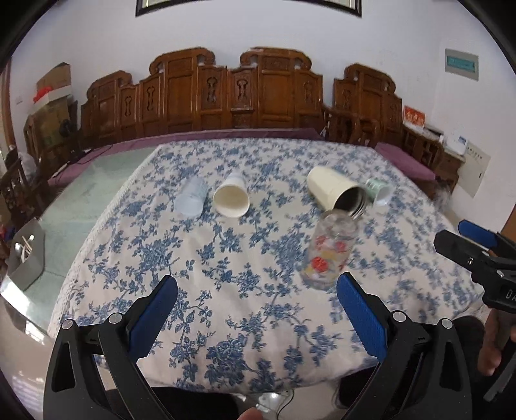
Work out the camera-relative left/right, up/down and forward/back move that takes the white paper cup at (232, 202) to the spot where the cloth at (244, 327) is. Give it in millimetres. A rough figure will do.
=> right by 32, down by 169 and back by 151
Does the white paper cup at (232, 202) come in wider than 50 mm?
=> Yep
